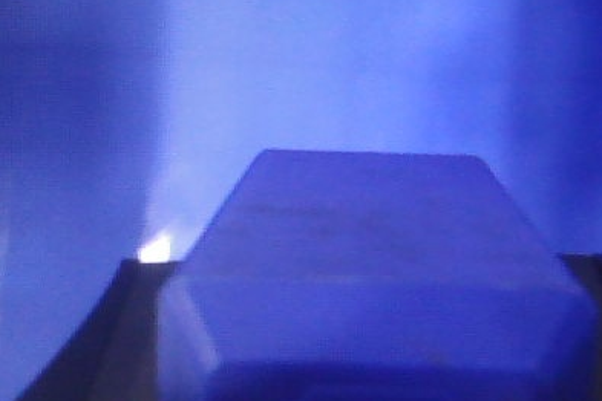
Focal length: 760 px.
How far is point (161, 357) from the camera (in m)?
0.07
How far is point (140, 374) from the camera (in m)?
0.08
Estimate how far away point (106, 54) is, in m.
0.23
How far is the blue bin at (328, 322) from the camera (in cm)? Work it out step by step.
Real size ~ 4.1 cm
Edges: (160, 322), (595, 322)
Apparent size = 595 - 160 = 435 px
Distance from the camera = focal length * real size / apparent size = 760 * 4.1 / 435 = 7.2 cm
